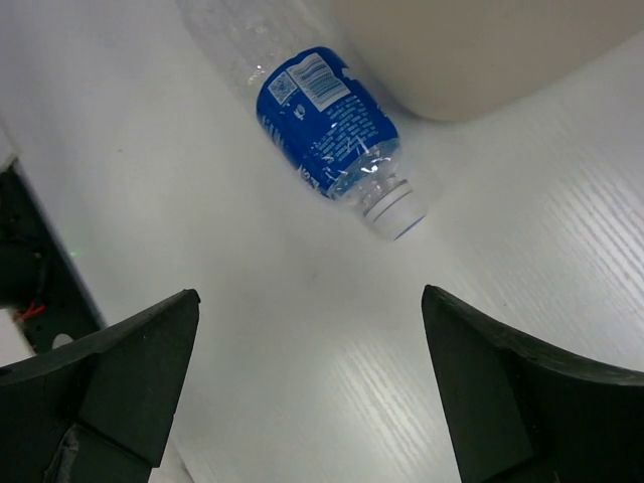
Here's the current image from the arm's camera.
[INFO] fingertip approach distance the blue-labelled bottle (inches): 4.3
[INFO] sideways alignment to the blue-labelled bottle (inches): right 0.1
